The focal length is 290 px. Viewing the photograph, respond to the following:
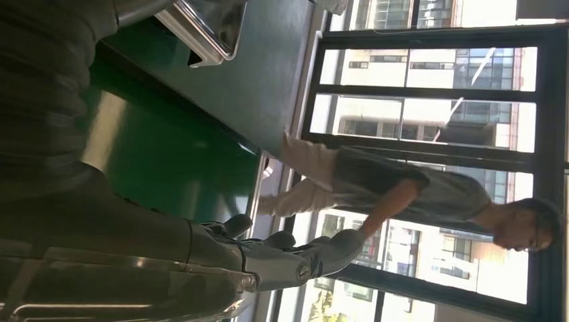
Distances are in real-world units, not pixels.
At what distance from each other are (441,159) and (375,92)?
774 millimetres

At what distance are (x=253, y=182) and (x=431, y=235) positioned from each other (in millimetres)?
1827

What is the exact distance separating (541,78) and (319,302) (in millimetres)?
2264

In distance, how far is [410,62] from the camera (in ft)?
7.930

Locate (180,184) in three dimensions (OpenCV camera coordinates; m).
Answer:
(-0.161, 0.030, 0.452)

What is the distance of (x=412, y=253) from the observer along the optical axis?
205.9 centimetres

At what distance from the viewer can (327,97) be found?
2654 millimetres

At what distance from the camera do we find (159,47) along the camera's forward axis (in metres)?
0.327

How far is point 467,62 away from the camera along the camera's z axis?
2.233 meters

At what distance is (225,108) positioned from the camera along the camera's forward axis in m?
0.469

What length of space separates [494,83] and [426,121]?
0.532m

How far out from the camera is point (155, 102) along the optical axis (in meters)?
0.378

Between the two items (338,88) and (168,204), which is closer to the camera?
(168,204)

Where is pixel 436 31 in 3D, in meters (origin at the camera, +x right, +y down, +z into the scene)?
(1.234, -1.079, 2.311)

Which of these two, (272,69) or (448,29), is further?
(448,29)

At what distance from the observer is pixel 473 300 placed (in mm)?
1814

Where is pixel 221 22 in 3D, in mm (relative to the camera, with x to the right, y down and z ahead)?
(-66, -150, 303)

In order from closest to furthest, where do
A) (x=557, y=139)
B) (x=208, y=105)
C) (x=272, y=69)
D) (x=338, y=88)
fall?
(x=208, y=105), (x=272, y=69), (x=557, y=139), (x=338, y=88)

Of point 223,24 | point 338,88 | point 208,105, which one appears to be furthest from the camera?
point 338,88

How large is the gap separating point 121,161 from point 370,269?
2.097 metres

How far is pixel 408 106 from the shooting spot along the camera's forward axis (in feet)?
7.674

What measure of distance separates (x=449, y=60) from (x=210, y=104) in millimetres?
2465

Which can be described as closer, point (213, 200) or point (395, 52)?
point (213, 200)
